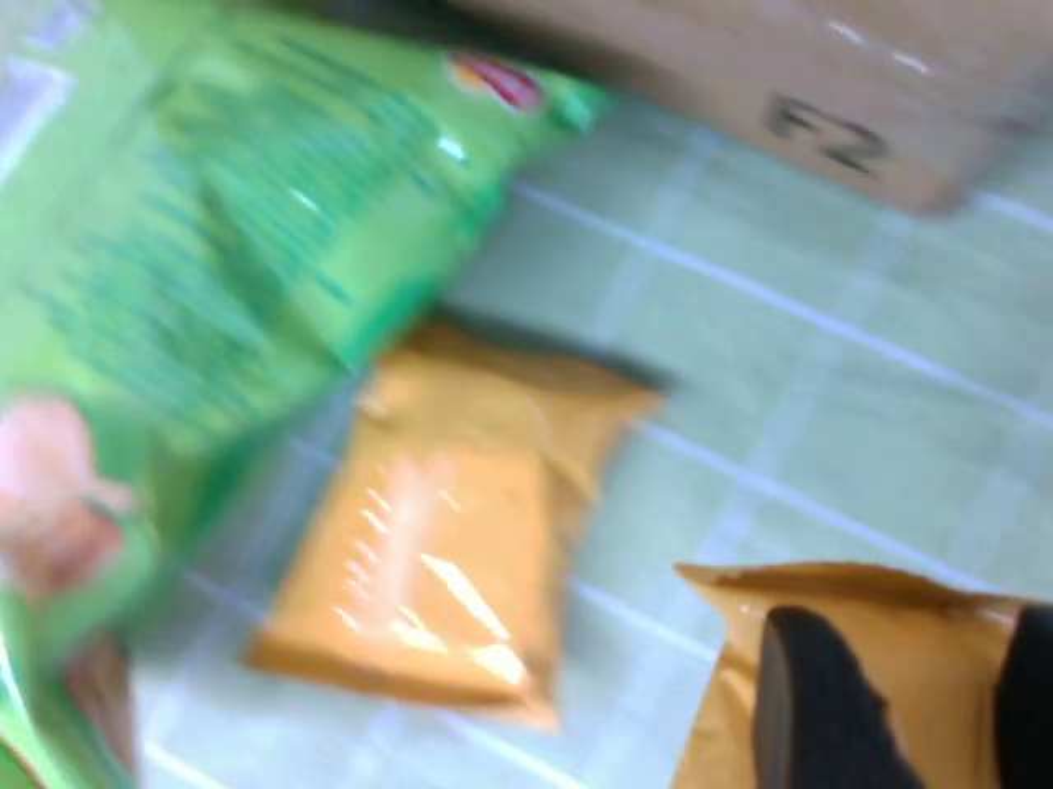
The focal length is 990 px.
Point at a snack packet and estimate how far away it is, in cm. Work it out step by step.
Location: (422, 592)
Opposite edges: (398, 697), (505, 350)
Apparent span = sqrt((505 - 398)^2 + (697 - 350)^2) = 363 px
Physical span: about 8.1 cm
Distance = focal length * physical span / apparent span = 990 * 8.1 / 363 = 22.1 cm
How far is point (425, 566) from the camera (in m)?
0.216
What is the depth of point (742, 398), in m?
0.235
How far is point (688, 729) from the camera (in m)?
0.227
